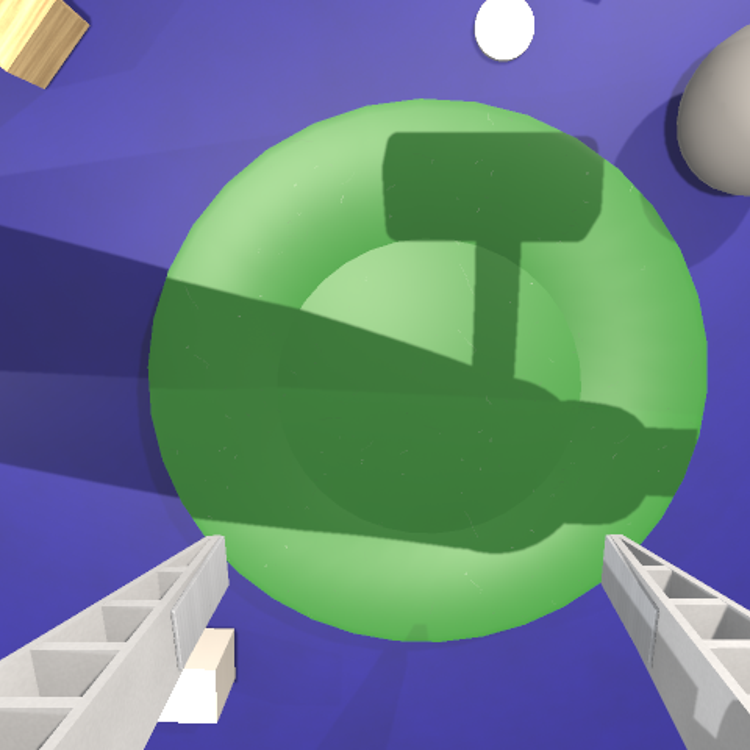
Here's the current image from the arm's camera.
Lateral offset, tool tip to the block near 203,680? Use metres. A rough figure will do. 0.09 metres left
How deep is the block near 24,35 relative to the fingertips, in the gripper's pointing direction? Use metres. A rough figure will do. 0.07 metres
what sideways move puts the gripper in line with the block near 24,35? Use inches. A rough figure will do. 5 inches left
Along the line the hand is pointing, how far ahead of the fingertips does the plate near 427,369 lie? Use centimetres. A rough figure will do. 9 centimetres
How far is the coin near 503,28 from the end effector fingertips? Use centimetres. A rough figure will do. 19 centimetres
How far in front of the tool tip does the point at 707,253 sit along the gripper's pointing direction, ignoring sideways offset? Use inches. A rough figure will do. 4 inches
